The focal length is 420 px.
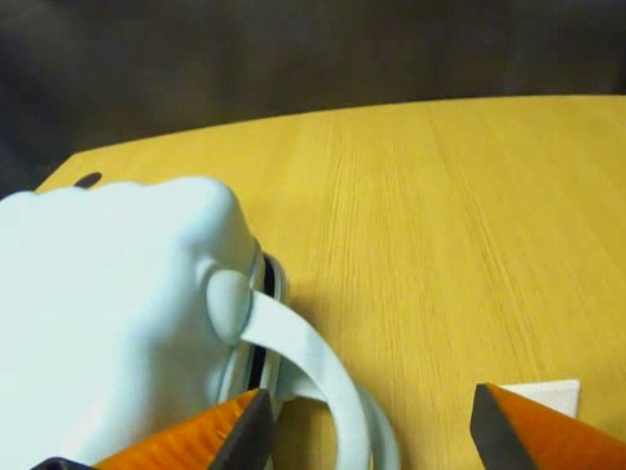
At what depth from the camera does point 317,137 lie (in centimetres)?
55.4

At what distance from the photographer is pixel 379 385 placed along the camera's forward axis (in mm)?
251

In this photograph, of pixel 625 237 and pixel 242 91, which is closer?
pixel 625 237

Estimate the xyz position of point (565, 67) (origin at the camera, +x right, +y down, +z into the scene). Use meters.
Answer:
(0.401, -0.310, 0.528)

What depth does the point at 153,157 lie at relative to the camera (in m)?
0.62

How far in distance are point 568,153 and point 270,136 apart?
0.41m

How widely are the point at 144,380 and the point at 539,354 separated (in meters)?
0.24

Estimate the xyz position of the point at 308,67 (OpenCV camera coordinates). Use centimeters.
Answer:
(-1.3, -28.9, 58.7)

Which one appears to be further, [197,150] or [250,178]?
[197,150]

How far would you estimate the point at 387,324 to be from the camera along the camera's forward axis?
0.29 m

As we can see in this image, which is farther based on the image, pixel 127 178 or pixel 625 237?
pixel 127 178

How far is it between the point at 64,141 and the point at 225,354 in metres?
0.76

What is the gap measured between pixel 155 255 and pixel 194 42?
0.53 meters

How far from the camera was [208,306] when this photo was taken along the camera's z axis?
173 millimetres

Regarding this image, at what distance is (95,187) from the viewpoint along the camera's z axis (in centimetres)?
58.3

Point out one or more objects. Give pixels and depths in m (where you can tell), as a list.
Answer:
- suitcase (61, 346): 0.140 m
- flat white tube (546, 394): 0.206 m
- looped handle (333, 436)
- wooden table (475, 216): 0.362 m

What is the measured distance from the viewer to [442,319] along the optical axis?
281 mm

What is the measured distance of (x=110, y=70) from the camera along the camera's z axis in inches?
23.42
